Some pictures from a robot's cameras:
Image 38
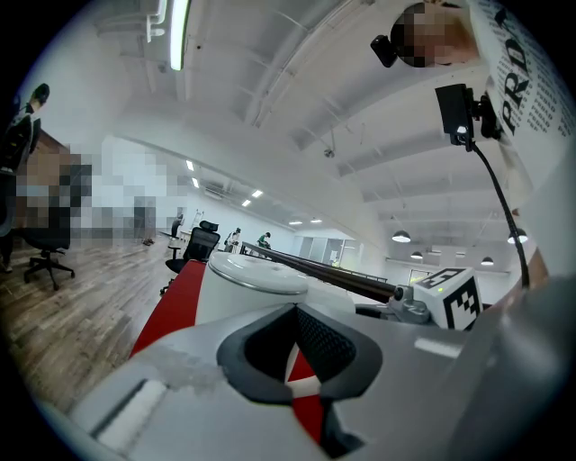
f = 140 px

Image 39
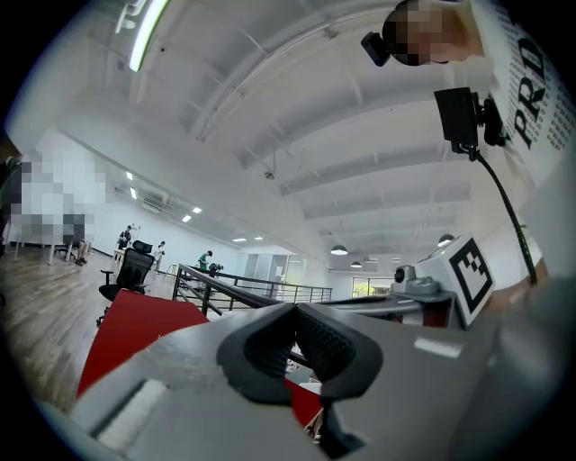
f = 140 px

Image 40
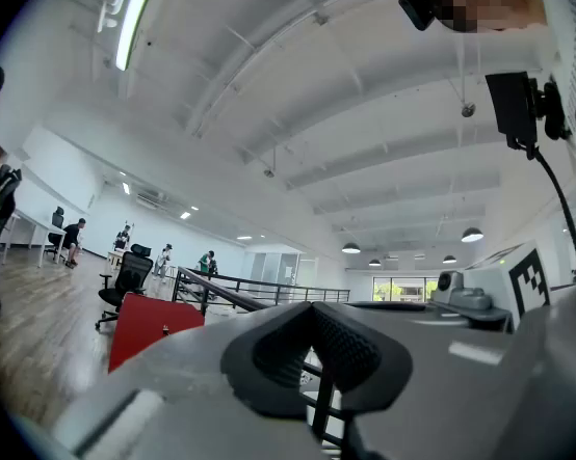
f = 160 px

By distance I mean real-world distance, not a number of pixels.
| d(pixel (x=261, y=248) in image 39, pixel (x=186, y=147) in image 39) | 4.41 meters |
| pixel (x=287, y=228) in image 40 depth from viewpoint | 4.24 meters |
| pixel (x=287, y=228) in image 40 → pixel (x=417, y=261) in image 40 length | 5.03 meters |
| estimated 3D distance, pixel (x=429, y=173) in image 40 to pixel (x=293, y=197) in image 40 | 3.52 meters |
